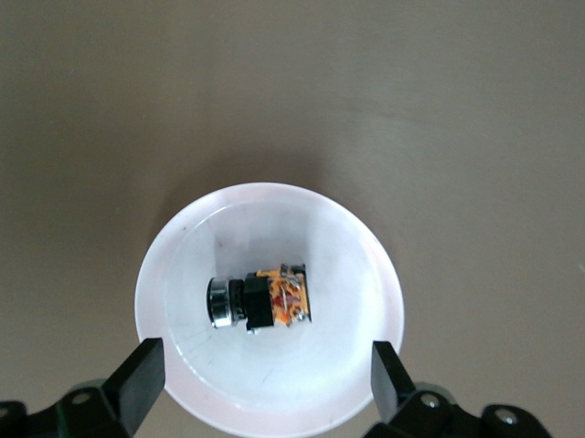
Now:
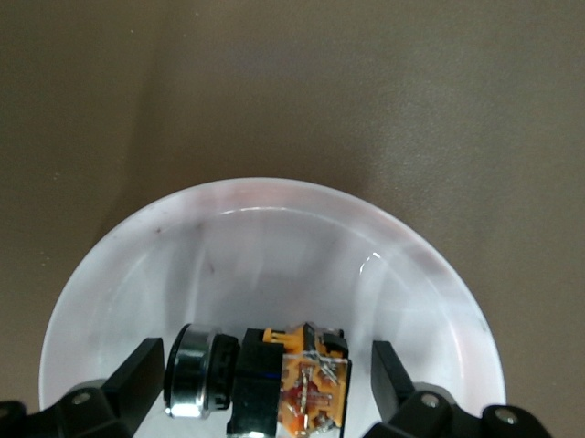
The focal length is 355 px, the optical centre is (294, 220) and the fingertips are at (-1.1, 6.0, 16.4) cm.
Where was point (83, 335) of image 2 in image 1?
[154, 301]
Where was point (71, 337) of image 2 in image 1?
[148, 303]
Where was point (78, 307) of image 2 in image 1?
[149, 283]
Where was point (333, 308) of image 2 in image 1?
[295, 251]
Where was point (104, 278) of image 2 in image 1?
[159, 263]
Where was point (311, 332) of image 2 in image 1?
[285, 268]
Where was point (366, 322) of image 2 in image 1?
[316, 255]
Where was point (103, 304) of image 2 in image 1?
[162, 278]
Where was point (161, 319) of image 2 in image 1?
[197, 280]
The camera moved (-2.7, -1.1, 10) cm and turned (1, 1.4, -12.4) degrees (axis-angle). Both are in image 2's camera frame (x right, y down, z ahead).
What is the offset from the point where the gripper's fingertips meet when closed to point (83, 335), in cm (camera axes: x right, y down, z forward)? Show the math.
Match in image 1: (154, 301)
Lens distortion: small
With the camera's turn undone = (154, 301) rotated by (-1, -1.4, 12.4) degrees = (128, 275)
Parallax in y = 275 - 335 = -60 px
Pixels from centre = 275 - 220 = 55 px
Depth = (focal length · move down - pixels from centre · move ahead) / parallax = (355 · (-1.1) - 55 · 10) / (-60) = (-390.5 - 550) / (-60) = -940.5 / (-60) = 15.7 cm
Right of the camera ≈ -9.5 cm
Down from the camera ≈ 5.2 cm
From the fingertips = (right, down, depth) - fingertips = (-9.5, 5.2, 15.7) - (-1.1, 6.0, 16.4) = (-8.4, -0.8, -0.7) cm
Would the fingertips close on that exact spot? no
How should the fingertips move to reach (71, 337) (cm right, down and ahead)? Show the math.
Match in image 1: (148, 303)
Lens distortion: small
With the camera's turn undone = (148, 303) rotated by (-1, -1.4, 12.4) degrees = (122, 276)
Parallax in y = 276 - 337 = -61 px
Pixels from centre = 276 - 220 = 56 px
Depth = (focal length · move down - pixels from centre · move ahead) / parallax = (355 · (-1.1) - 56 · 10) / (-61) = (-390.5 - 560) / (-61) = -950.5 / (-61) = 15.6 cm
Right of the camera = (x - centre x) · depth / focal length = (71 - 294) · 15.6 / 355 = -9.8 cm
Down from the camera = (y - centre y) · depth / focal length = (337 - 220) · 15.6 / 355 = 5.1 cm
From the fingertips = (right, down, depth) - fingertips = (-9.8, 5.1, 15.6) - (-1.1, 6.0, 16.4) = (-8.7, -0.9, -0.8) cm
Would the fingertips close on that exact spot? no
